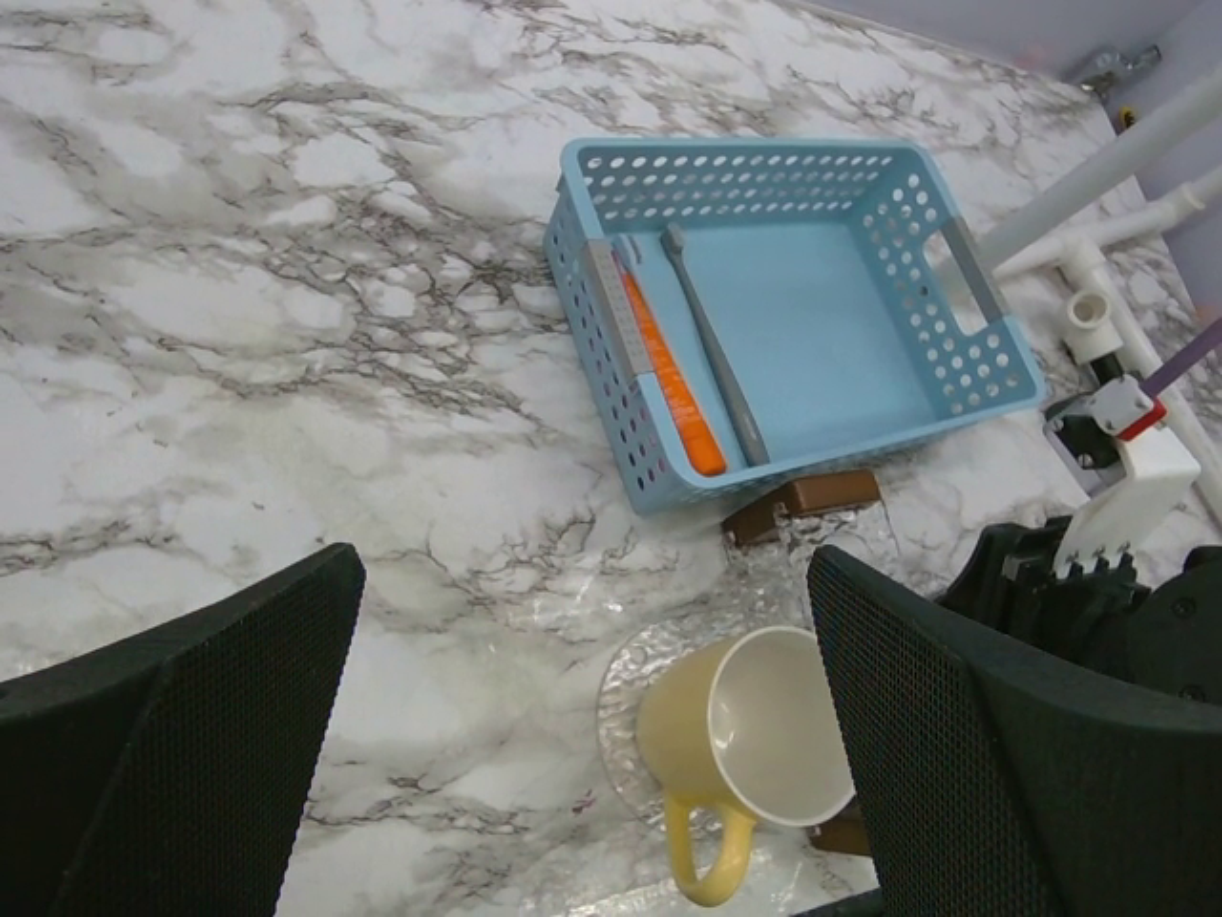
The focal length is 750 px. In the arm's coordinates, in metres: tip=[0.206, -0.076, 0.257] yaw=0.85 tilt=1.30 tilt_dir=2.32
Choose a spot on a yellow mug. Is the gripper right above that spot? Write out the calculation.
Yellow mug: at (755, 734)
Where the gripper would land: (415, 696)
Offset right in the picture ~ 0.169 m
Offset up in the picture ~ -0.015 m
Picture right, in the arm's axes = (cos(yaw), sin(yaw)) = (cos(0.85), sin(0.85)) = (0.660, 0.751)
Picture up, in the arm's axes = (-sin(yaw), cos(yaw)) = (-0.751, 0.660)
Move = offset right * picture right + offset up * picture up = 0.169 * (0.660, 0.751) + (-0.015) * (-0.751, 0.660) = (0.123, 0.117) m
Target = tip + move = (0.206, -0.076) + (0.123, 0.117) = (0.329, 0.041) m
Distance to move = sqrt(0.123**2 + 0.117**2) = 0.170 m
Lined up (within 0.02 m)? 0.170 >= 0.02, so no
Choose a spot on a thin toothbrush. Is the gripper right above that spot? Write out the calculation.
Thin toothbrush: at (711, 348)
Where the gripper would land: (415, 696)
Offset right in the picture ~ 0.167 m
Offset up in the picture ~ 0.228 m
Picture right, in the arm's axes = (cos(yaw), sin(yaw)) = (cos(0.85), sin(0.85)) = (0.660, 0.751)
Picture up, in the arm's axes = (-sin(yaw), cos(yaw)) = (-0.751, 0.660)
Move = offset right * picture right + offset up * picture up = 0.167 * (0.660, 0.751) + 0.228 * (-0.751, 0.660) = (-0.061, 0.276) m
Target = tip + move = (0.206, -0.076) + (-0.061, 0.276) = (0.145, 0.200) m
Distance to move = sqrt((-0.061)**2 + 0.276**2) = 0.283 m
Lined up (within 0.02 m)? 0.283 >= 0.02, so no
